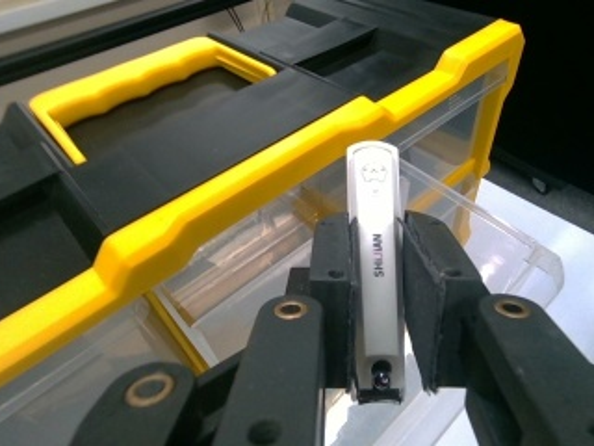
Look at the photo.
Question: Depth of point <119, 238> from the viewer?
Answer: 14.1 cm.

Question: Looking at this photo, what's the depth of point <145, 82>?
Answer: 24.0 cm.

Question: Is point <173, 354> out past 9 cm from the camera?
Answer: Yep.

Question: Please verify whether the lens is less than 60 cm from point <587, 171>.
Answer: Nope.

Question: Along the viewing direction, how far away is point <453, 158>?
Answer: 28.2 cm.

